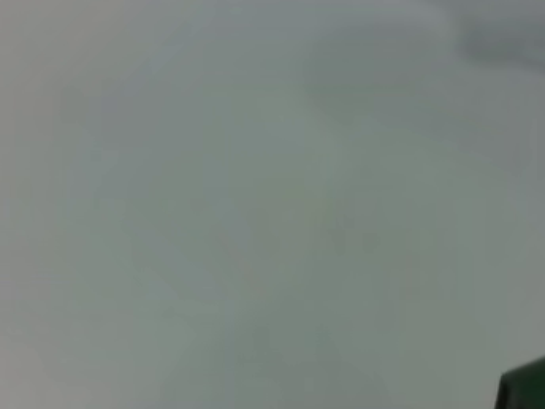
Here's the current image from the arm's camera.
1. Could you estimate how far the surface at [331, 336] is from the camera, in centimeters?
30.2 centimeters
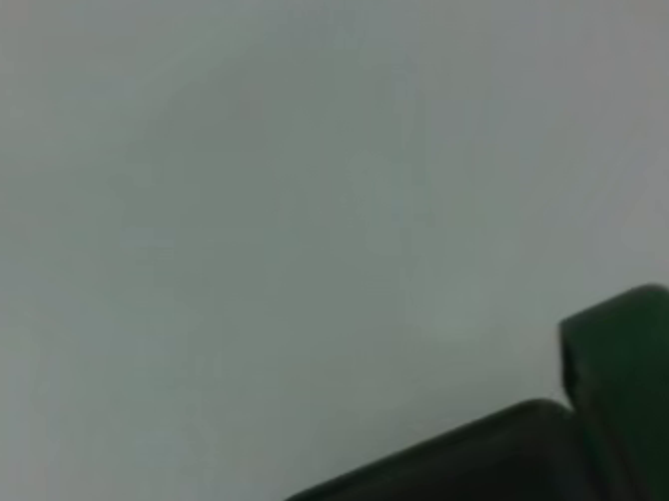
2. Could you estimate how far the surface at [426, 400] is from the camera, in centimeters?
25.8 centimeters
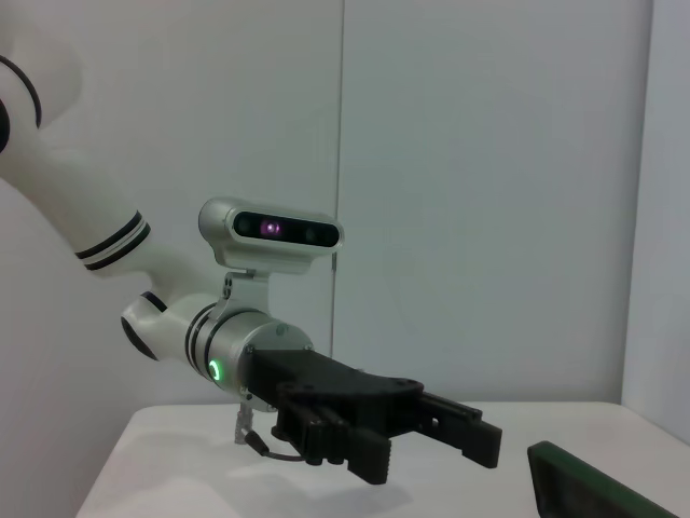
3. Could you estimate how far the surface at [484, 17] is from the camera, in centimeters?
74.1 centimeters
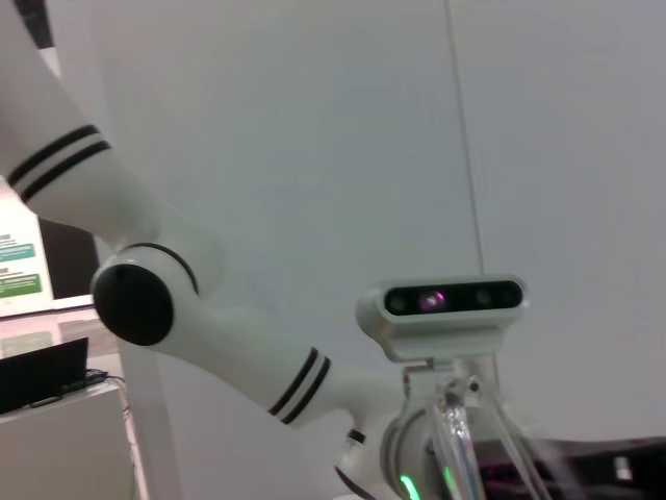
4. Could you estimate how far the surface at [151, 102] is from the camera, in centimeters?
68.9 centimeters
